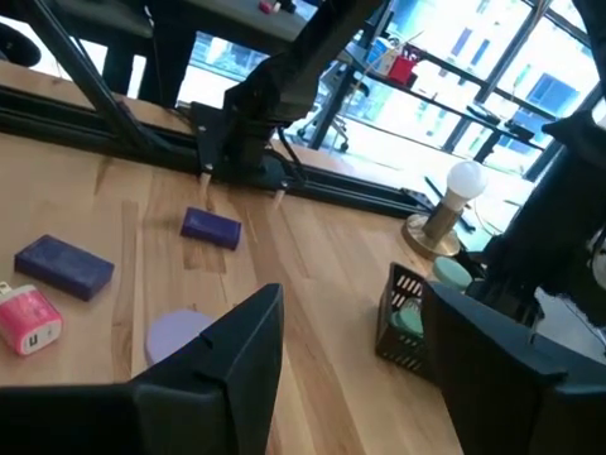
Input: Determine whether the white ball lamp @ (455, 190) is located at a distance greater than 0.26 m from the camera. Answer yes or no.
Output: yes
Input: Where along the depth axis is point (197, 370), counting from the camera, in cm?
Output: 6.2 cm
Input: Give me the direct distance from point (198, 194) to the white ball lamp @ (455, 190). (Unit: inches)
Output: 14.3 in
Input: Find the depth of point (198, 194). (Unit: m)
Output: 0.518 m
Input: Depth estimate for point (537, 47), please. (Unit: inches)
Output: 144.5 in
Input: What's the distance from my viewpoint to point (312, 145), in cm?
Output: 298.2 cm
